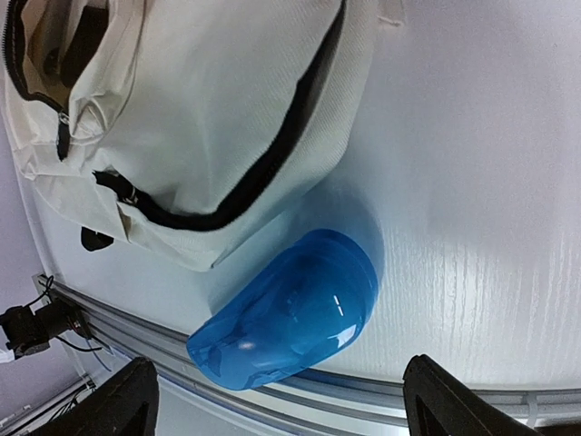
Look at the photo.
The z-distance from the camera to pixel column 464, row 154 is eleven centimetres.
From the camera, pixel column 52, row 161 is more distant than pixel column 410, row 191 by eleven centimetres.
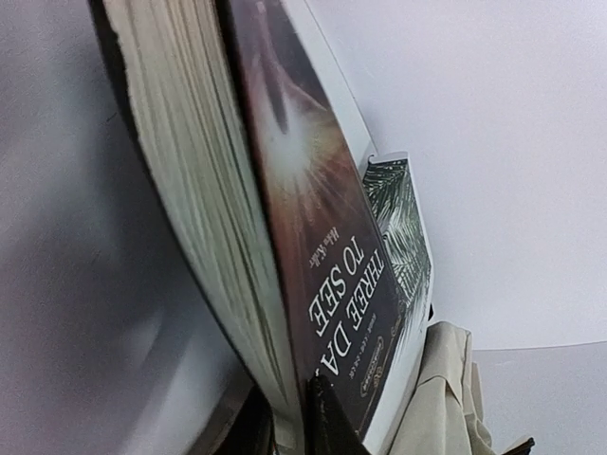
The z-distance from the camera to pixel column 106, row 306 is nine centimetres.
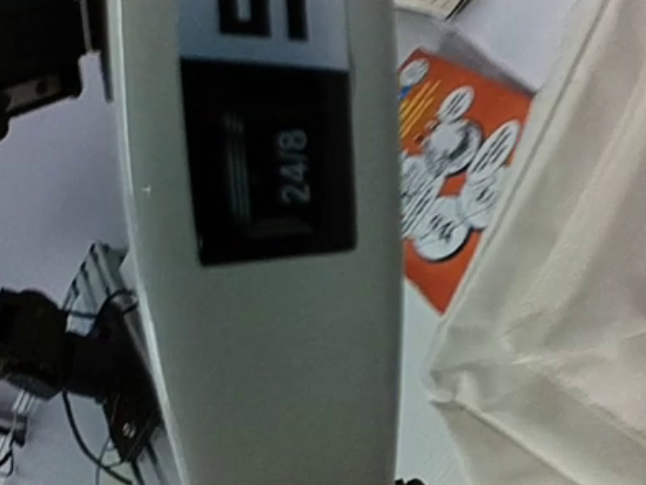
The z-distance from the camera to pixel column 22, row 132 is fifty-seven centimetres.
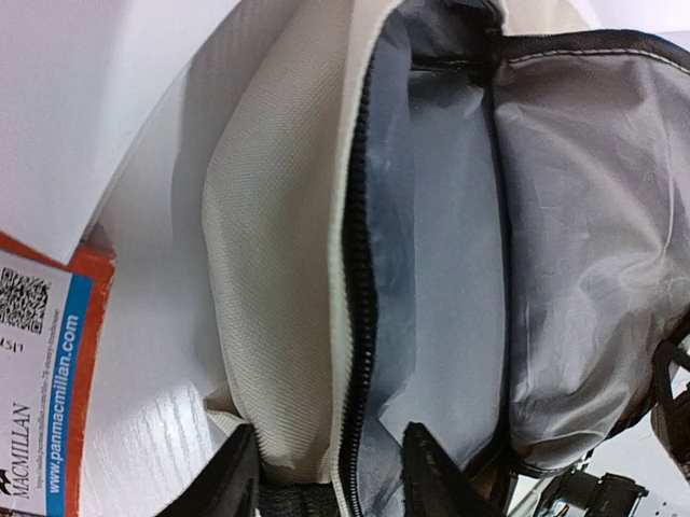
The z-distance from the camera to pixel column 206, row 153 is ten centimetres.
